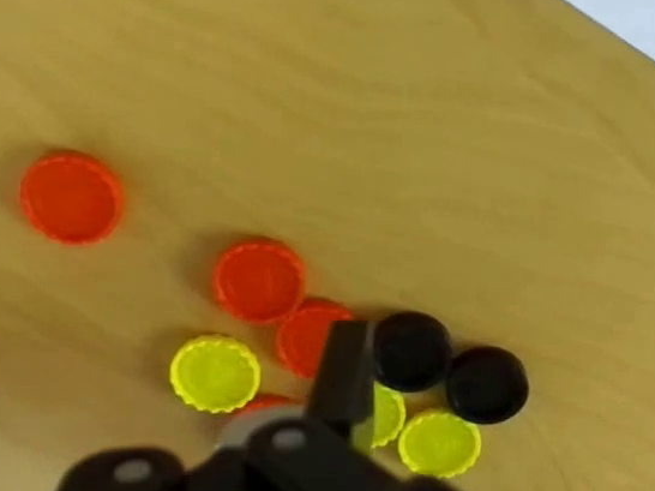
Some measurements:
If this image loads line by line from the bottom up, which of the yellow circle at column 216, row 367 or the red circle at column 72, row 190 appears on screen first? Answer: the yellow circle
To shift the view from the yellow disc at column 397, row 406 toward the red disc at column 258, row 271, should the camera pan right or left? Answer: left
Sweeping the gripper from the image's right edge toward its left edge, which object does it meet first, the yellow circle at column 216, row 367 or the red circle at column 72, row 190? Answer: the yellow circle
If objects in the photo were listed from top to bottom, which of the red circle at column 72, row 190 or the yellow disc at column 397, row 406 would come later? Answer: the yellow disc
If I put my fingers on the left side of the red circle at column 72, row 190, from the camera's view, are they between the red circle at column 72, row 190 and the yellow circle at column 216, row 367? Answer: no
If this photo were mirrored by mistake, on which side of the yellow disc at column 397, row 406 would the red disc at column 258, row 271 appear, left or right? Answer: right
